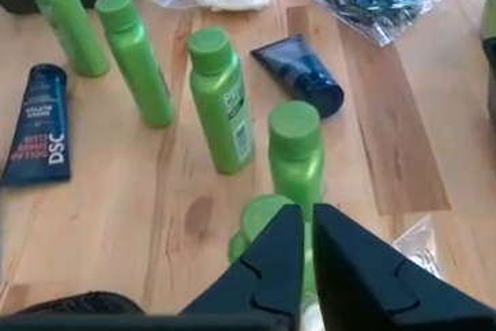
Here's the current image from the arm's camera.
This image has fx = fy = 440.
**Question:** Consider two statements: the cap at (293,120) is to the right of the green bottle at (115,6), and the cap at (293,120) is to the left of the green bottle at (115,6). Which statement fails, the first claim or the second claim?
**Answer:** The second claim

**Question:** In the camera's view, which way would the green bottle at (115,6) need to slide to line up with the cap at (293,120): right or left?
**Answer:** Right

